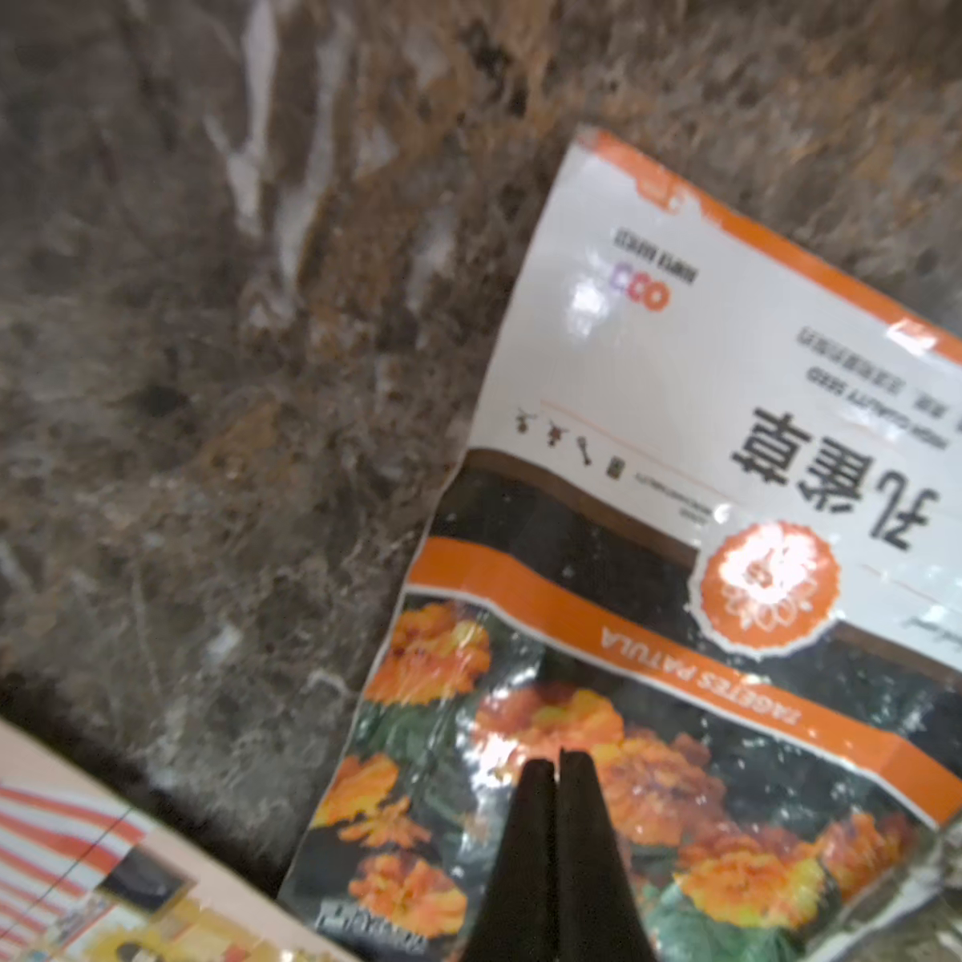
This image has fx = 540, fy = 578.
(1) How deep is the marigold packet seen at (792, 552) relative to the fingertips, in the gripper's pointing direction in millimeters?
Solution: Around 13 mm forward.
(2) Is the target, the marigold packet seen at (792, 552), left or right of where the fingers are?
Solution: Right!
(3) up/down in my cam frame to face the marigold packet seen at (792, 552)
Solution: Up in the wrist-cam view.
